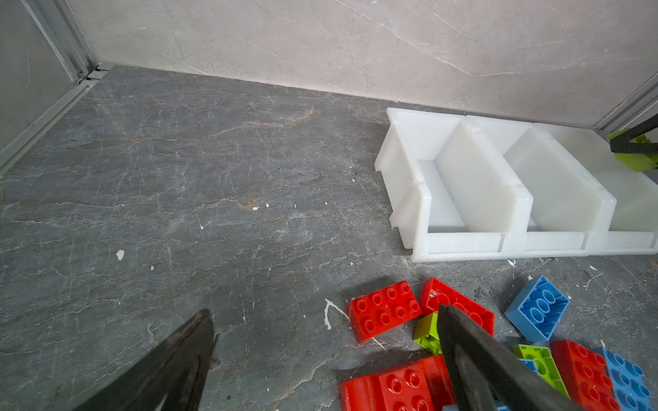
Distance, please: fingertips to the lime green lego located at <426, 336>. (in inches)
Estimated at 5.8 inches.
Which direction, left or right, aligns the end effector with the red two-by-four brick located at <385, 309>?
Confirmed: right.
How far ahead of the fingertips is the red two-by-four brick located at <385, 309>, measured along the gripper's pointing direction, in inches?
3.3 inches more.
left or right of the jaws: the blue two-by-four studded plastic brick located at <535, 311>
Right, no doubt.
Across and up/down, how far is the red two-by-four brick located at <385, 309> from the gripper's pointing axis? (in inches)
The sideways and vertical offset from the gripper's axis to the red two-by-four brick located at <385, 309> is 2.1 inches to the right and 3.7 inches down.
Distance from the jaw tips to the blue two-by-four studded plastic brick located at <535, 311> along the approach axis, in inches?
3.9 inches more.
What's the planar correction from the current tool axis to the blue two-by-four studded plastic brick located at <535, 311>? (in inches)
The gripper should go 8.5 inches to the right and 4.7 inches down.
